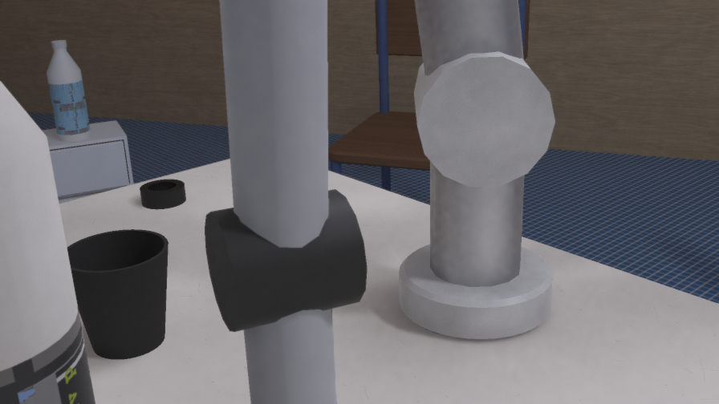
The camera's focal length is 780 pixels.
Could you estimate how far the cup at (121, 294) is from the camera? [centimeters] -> 56.8 centimeters.
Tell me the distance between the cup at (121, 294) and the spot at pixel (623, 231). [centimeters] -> Looks like 223.8 centimeters.
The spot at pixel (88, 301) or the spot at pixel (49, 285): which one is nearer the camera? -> The spot at pixel (49, 285) is in front.
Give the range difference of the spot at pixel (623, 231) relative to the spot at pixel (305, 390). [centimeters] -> The spot at pixel (623, 231) is farther by 219.4 centimeters.
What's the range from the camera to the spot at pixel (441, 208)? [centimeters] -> I'd estimate 60.5 centimeters.
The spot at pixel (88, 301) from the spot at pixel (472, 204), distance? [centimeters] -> That's roughly 29.1 centimeters.
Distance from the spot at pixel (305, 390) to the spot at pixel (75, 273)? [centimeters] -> I'd say 27.3 centimeters.
